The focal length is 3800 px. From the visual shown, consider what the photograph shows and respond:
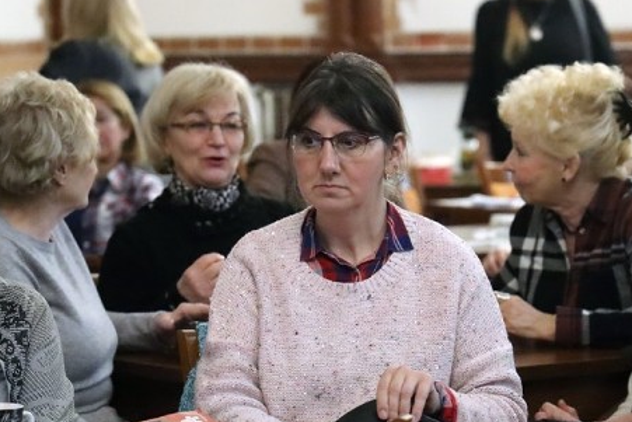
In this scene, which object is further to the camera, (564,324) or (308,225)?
(564,324)

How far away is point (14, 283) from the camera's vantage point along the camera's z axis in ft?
21.4

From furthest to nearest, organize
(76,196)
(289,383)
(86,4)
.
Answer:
(86,4)
(76,196)
(289,383)

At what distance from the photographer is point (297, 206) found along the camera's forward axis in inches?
328

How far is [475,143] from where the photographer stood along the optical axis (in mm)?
15979

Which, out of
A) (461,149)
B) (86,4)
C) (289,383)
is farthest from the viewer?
(461,149)

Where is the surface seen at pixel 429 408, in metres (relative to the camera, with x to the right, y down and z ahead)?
(0.18, 0.31, 5.92)

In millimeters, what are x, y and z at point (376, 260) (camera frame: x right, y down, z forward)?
(101, 82, 6378)

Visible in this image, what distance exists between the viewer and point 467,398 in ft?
20.0

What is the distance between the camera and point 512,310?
795 cm

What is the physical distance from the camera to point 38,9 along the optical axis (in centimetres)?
1776

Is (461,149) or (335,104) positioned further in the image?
(461,149)

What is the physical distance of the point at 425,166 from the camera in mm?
14560

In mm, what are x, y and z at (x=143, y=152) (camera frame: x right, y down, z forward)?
(-500, -171, 11037)

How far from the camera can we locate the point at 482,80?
1584 cm

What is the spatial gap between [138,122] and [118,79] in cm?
140

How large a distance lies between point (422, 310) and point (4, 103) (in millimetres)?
1686

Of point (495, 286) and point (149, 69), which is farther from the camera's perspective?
point (149, 69)

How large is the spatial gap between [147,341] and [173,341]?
2.9 inches

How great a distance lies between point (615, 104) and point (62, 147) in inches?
54.3

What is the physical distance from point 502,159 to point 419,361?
9.42 m

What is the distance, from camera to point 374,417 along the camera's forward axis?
577 centimetres

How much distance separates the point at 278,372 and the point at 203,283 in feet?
5.95
